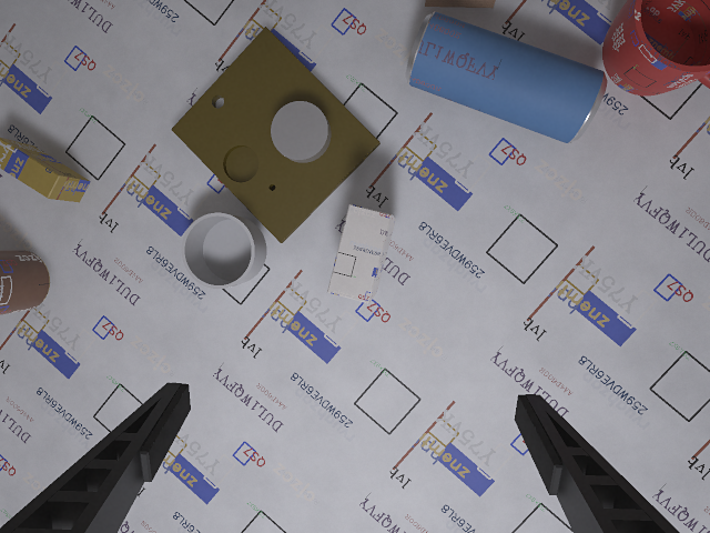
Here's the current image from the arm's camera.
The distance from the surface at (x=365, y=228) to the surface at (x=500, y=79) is 139 mm.
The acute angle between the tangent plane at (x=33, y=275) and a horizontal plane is 90°.
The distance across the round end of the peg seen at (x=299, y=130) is 45 mm.
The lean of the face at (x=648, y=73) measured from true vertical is 2°.
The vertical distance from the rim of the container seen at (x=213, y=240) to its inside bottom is 33 mm.
